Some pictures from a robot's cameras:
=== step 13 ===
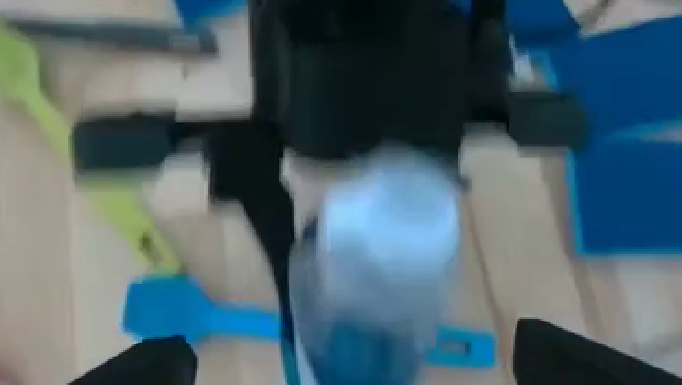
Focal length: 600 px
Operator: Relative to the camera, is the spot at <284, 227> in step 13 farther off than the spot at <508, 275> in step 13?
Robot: no
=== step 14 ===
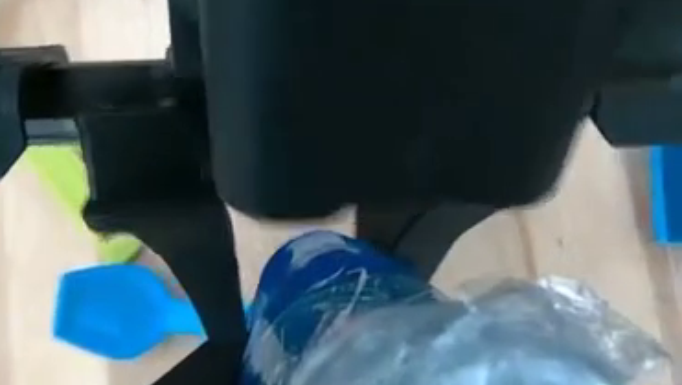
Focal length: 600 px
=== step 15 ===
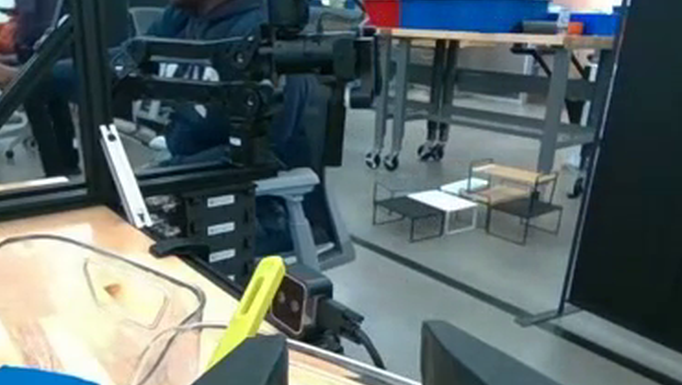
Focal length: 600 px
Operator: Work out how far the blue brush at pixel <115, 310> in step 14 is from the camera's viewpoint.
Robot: approximately 0.237 meters
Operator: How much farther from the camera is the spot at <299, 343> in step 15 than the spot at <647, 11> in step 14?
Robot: 0.324 meters
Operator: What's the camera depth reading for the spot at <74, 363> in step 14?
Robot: approximately 0.259 meters
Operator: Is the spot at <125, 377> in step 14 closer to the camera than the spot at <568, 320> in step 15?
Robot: yes
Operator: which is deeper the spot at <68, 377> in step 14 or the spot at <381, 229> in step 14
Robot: the spot at <68, 377> in step 14
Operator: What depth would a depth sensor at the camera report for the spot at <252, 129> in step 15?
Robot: approximately 0.914 meters
